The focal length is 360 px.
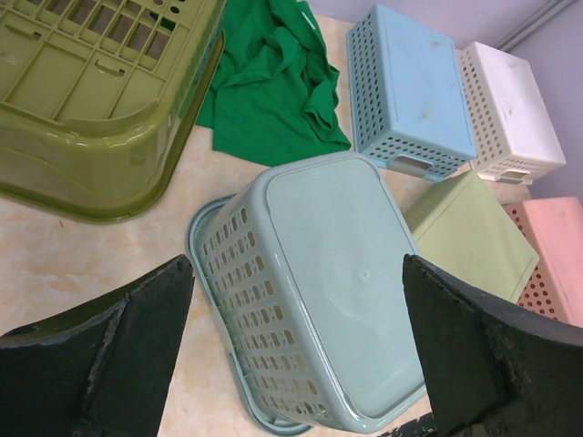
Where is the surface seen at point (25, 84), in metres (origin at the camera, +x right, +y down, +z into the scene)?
(-0.200, -0.100, 0.260)

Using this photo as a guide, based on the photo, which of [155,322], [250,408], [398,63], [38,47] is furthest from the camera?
[398,63]

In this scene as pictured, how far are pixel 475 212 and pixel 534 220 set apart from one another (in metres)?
0.152

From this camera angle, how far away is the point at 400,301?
1.032ft

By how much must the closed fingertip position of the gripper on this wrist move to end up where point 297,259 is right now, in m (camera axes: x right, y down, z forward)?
(0.000, 0.014, 0.138)

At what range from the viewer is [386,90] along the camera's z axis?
1.823 ft

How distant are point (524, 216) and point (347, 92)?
381mm

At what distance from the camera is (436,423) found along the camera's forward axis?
11.3 centimetres

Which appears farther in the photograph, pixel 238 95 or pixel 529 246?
pixel 529 246

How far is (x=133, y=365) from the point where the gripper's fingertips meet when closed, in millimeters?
73

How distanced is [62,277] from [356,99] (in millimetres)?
508

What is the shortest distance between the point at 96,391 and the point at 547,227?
73.8 cm

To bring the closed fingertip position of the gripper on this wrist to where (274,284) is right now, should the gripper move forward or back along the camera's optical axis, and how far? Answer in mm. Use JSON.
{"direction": "forward", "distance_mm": 141}

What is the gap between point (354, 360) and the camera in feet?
0.915

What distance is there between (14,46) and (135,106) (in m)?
0.091

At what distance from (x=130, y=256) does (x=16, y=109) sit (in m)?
0.189

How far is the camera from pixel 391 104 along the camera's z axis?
54.6 cm

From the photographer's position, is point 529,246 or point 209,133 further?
point 529,246

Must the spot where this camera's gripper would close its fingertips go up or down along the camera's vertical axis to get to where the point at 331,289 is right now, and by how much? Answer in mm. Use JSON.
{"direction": "down", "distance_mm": 38}

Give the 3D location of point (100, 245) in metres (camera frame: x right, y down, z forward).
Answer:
(-0.214, 0.029, 0.386)

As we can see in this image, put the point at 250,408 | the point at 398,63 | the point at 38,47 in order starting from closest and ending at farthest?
the point at 38,47 < the point at 250,408 < the point at 398,63

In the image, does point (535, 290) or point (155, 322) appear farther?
point (535, 290)

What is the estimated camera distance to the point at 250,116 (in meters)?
0.514

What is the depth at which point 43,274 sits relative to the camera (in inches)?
13.96

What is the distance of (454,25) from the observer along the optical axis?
79.1cm

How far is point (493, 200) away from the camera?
1.917 feet

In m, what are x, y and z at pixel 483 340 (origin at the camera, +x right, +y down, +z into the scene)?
(0.044, 0.029, 0.083)
